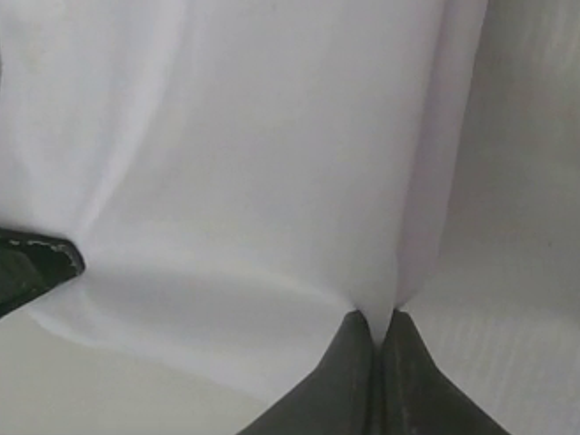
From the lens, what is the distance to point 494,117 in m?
0.171

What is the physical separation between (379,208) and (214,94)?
0.060m

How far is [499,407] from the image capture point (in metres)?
0.190

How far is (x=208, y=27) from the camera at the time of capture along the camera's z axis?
0.202 metres

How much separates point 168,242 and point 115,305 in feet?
0.112

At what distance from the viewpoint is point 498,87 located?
169 mm

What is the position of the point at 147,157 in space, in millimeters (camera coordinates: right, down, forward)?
(-43, -19, 223)

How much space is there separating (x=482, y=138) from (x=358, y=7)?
0.148 feet

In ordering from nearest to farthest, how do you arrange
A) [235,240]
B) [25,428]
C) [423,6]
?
[423,6], [235,240], [25,428]

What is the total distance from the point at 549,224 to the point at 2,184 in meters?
0.179

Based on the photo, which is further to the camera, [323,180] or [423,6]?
[323,180]

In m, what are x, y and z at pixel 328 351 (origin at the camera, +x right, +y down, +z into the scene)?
(0.007, 0.023, 0.118)

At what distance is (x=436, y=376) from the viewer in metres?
0.103

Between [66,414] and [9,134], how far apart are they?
128 mm

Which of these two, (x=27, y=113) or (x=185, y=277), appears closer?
(x=185, y=277)

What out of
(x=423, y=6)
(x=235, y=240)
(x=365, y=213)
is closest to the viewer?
(x=423, y=6)

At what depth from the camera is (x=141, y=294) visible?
0.764 feet

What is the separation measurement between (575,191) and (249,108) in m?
0.093

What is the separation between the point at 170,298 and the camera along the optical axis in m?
0.227

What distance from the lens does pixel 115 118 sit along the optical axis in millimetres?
228

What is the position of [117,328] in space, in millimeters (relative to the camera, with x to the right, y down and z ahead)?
(-58, 38, 243)

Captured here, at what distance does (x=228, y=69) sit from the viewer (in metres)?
0.202
